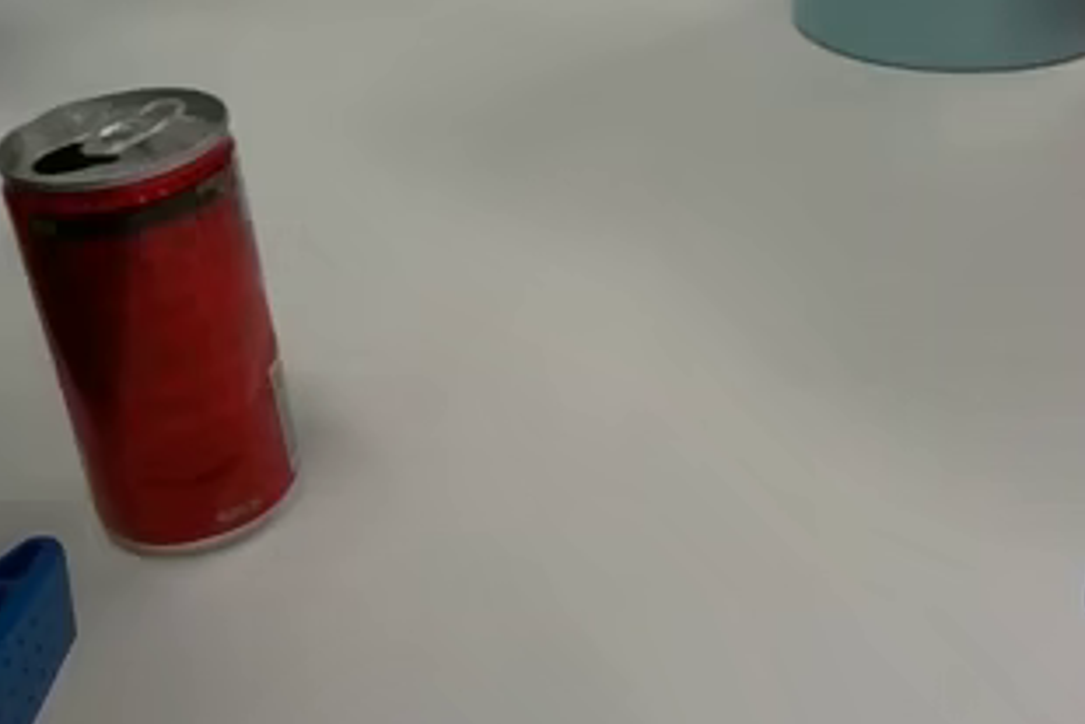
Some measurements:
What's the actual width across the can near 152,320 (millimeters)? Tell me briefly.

The can near 152,320 is roughly 50 millimeters across.

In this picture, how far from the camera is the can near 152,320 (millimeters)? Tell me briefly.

From the viewpoint of this photo, the can near 152,320 is 305 millimeters away.

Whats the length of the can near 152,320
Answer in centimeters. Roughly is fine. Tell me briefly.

At its longest, the can near 152,320 measures roughly 11 centimeters.

